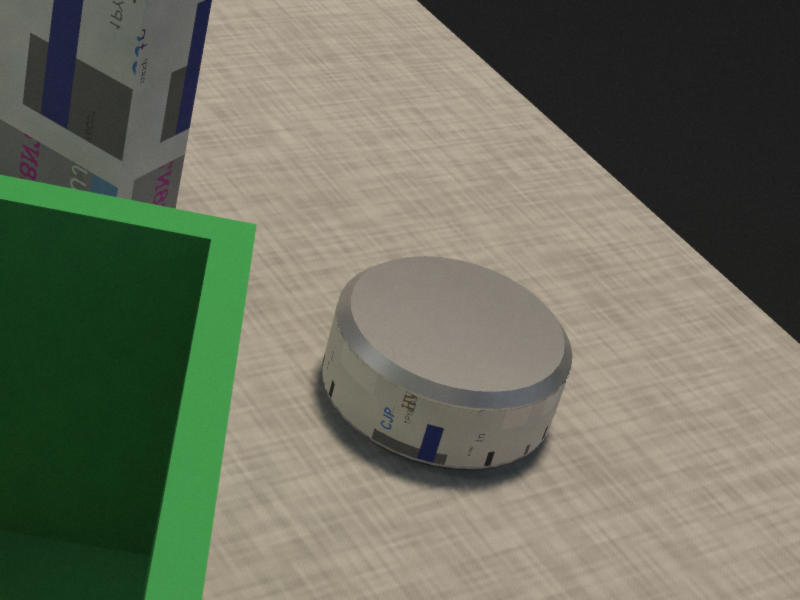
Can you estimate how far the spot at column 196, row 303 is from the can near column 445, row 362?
roughly 5.3 inches
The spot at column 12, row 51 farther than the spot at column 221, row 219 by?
My estimate is 4.8 inches.
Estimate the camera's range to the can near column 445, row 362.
About 22.1 inches.
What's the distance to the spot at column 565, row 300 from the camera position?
Estimated at 26.5 inches.
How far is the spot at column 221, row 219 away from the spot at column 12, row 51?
About 6.4 inches.
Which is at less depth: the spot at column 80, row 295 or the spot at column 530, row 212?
the spot at column 80, row 295
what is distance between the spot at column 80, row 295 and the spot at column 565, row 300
That's roughly 10.7 inches.
